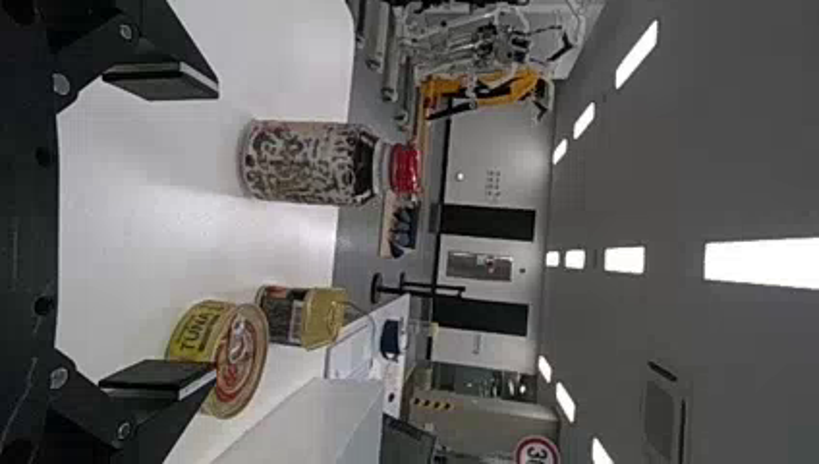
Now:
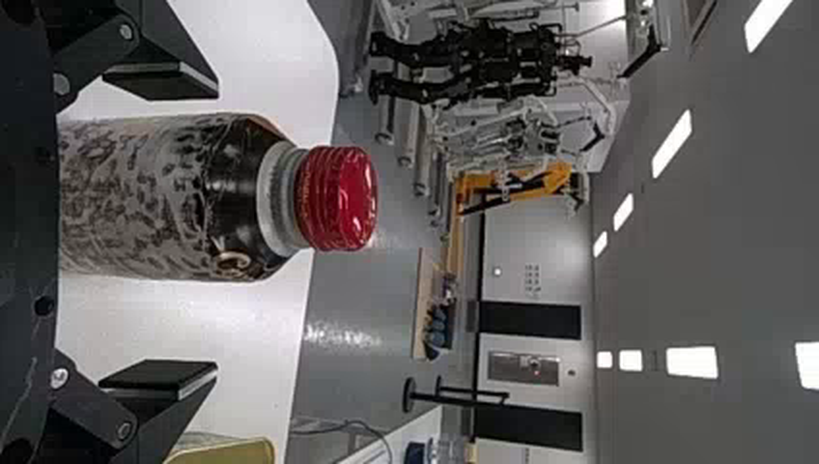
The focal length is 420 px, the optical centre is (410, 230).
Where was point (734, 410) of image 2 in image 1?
[652, 299]
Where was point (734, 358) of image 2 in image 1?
[659, 256]
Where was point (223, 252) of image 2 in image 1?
[355, 194]
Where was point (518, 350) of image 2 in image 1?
[475, 250]
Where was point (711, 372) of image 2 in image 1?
[639, 268]
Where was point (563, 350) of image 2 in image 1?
[516, 251]
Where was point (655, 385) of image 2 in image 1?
[592, 280]
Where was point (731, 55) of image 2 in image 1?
out of view
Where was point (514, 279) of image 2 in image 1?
[476, 184]
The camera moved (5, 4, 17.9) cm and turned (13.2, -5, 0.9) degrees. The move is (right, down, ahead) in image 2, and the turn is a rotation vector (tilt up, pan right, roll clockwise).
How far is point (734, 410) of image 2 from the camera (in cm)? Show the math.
In image 1: (652, 299)
Lens distortion: small
Without the rotation = (652, 299) rotated by (-13.2, 5, -0.9) degrees = (725, 407)
Parallax in x = 725 - 734 = -9 px, too small to triangulate
Estimated depth: about 343.4 cm
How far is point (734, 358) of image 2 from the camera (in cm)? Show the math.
In image 1: (659, 256)
Lens distortion: small
Without the rotation = (659, 256) rotated by (-13.2, 5, -0.9) degrees = (725, 356)
Parallax in x = 725 - 734 = -9 px, too small to triangulate
Estimated depth: about 346.0 cm
